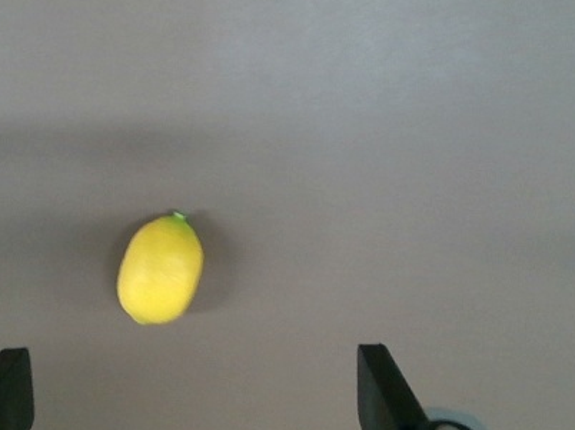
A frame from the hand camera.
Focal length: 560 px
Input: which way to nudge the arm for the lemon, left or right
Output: left
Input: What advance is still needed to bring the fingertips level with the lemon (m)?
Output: around 0.252 meters
